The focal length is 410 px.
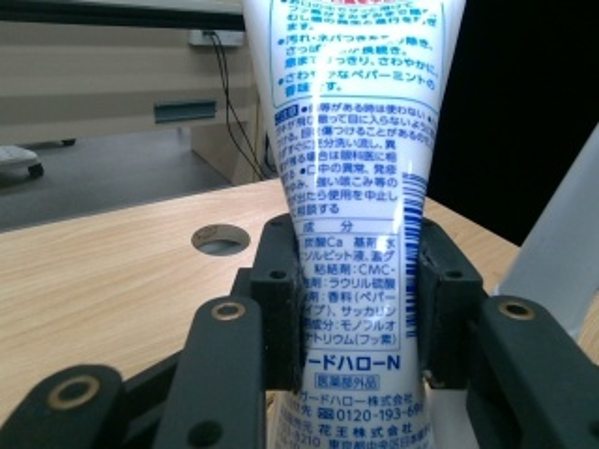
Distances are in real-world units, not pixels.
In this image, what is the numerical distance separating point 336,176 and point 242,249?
0.873 feet

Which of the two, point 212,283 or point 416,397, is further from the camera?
point 212,283

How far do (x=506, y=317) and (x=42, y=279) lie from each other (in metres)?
0.309

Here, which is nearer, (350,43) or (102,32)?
(350,43)

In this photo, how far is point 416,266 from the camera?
87 mm

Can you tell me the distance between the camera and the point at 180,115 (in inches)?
51.67

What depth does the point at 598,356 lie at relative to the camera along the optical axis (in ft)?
0.903

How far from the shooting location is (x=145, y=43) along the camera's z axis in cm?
114.5

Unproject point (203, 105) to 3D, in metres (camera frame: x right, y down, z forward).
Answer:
(-0.316, -0.390, 1.339)

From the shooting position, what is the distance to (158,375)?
0.069m

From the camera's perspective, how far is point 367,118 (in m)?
0.085

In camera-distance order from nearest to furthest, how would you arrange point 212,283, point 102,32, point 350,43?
point 350,43 → point 212,283 → point 102,32

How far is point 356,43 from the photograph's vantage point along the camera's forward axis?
8.7 centimetres

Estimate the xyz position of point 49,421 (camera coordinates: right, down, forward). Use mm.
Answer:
(-32, 25, 52)

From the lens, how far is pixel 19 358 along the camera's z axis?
23.1cm

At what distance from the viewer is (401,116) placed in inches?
3.37

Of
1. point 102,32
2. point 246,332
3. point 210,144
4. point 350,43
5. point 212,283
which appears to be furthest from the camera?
point 210,144

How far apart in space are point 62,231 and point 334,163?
0.327m

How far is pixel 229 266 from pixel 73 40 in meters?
1.029

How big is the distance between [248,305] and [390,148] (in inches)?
1.70

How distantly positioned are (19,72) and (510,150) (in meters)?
1.142

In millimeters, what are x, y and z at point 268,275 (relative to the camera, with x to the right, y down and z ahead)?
(-6, 10, 77)

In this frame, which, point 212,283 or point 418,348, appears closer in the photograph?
point 418,348
